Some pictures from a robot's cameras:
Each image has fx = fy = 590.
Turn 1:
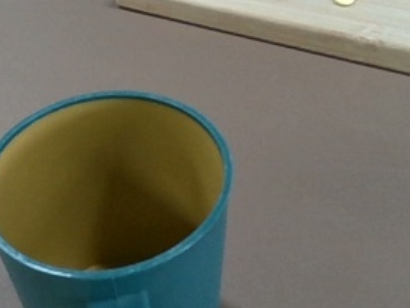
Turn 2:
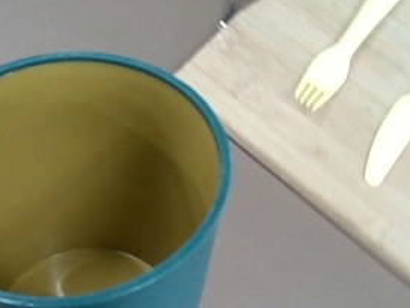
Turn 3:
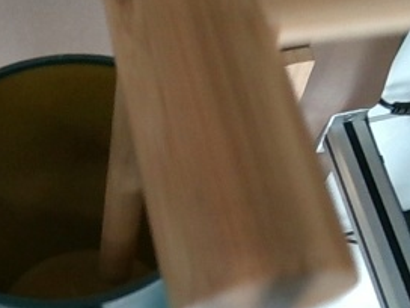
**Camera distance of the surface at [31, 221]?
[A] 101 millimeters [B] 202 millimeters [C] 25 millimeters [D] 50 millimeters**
B

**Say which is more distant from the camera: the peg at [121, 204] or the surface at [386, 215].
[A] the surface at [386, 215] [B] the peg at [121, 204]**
A

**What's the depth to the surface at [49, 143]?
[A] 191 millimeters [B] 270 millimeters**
A

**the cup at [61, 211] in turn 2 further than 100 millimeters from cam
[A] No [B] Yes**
B

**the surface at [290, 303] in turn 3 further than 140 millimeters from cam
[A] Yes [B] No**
B

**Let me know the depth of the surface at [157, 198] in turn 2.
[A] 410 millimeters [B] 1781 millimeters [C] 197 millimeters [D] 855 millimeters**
C

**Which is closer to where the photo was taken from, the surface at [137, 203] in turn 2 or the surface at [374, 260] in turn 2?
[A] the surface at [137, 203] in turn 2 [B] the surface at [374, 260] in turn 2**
A

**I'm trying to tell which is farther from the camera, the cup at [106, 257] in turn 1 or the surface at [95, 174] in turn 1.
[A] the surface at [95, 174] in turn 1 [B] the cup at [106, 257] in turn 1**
B

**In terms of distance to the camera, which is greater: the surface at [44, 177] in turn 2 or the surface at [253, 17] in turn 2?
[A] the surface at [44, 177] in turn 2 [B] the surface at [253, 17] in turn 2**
B

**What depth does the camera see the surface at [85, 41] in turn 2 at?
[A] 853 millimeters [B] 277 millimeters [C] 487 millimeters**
C

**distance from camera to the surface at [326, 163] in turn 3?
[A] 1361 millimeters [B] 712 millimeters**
B

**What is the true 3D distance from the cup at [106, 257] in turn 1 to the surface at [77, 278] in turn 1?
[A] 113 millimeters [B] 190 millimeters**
A

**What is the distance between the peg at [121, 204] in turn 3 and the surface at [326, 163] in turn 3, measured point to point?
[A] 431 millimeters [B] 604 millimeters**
B

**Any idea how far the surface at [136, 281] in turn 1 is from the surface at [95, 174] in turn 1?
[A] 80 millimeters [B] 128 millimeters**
A

